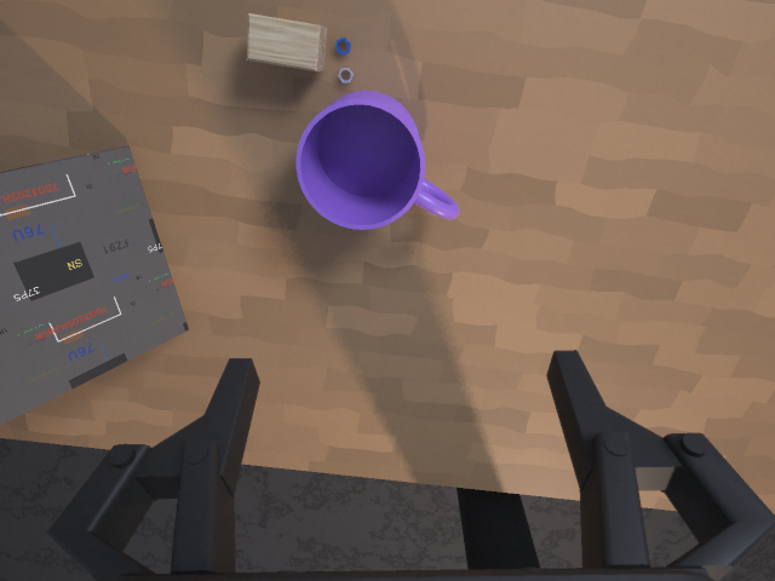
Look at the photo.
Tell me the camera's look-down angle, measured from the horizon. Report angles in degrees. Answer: About 64 deg
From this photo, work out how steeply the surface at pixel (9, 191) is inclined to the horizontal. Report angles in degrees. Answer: About 52 deg
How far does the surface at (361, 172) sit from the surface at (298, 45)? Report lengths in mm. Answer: About 100 millimetres
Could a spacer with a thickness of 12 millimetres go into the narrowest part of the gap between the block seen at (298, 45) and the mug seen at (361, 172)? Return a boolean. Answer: True
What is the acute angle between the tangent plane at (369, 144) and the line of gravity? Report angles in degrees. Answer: About 90 deg
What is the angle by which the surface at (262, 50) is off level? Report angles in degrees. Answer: About 0 deg
